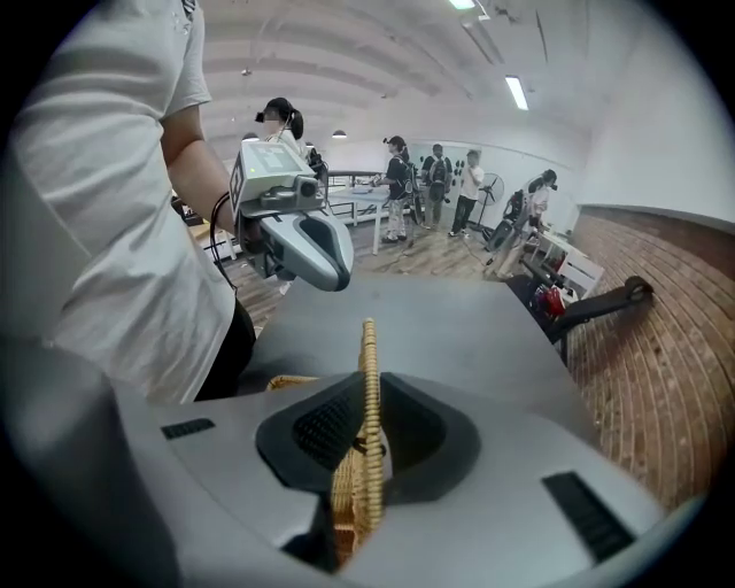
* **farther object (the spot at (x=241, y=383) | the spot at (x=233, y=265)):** The spot at (x=233, y=265).
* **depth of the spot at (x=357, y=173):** 3.07 m.
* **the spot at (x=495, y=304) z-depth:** 0.49 m.
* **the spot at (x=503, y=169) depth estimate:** 3.01 m.
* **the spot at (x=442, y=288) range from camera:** 0.55 m.
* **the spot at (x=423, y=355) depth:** 0.35 m.
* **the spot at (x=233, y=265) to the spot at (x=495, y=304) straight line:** 2.85 m.
